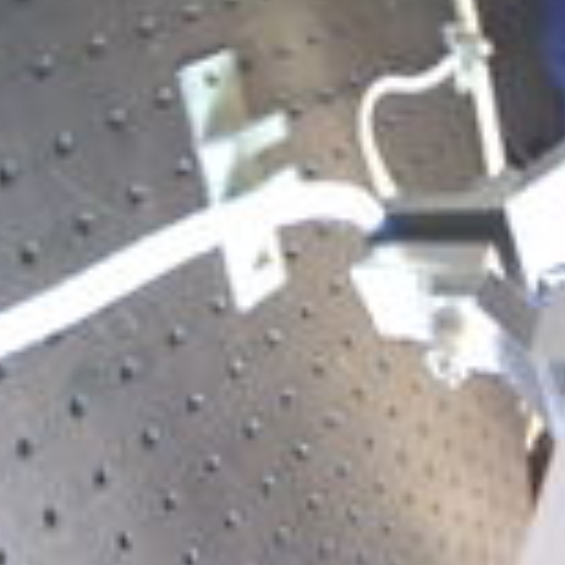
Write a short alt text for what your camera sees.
A white cable runs past a pale bracket on a dark metal surface dotted with a grid of holes.

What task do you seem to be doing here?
Possibly handling or routing a cable

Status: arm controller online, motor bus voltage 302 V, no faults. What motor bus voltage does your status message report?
302 V

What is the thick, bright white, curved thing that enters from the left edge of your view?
A white cable or tube

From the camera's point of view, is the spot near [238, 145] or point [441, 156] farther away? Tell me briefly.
That would be point [441, 156].

